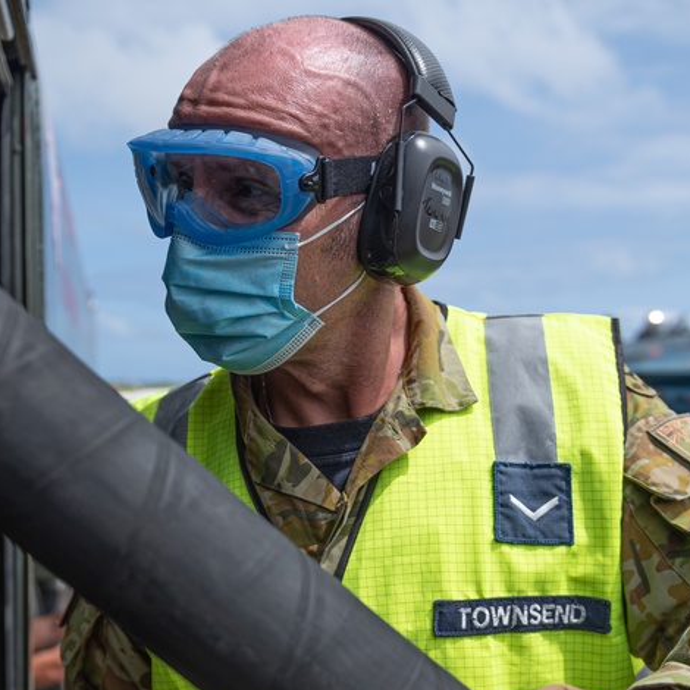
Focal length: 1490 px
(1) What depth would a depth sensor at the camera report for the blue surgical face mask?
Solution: ~105.4 centimeters.
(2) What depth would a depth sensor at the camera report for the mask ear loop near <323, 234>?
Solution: ~107.0 centimeters.
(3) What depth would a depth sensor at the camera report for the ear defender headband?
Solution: ~107.5 centimeters.
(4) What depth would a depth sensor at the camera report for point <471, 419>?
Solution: ~109.7 centimeters.
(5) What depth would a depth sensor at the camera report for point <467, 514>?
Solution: ~105.9 centimeters.
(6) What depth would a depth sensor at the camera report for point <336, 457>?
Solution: ~111.3 centimeters.
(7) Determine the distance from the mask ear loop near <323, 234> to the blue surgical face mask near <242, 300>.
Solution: ~7.7 centimeters.
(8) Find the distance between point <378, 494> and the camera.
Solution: ~107.1 centimeters.
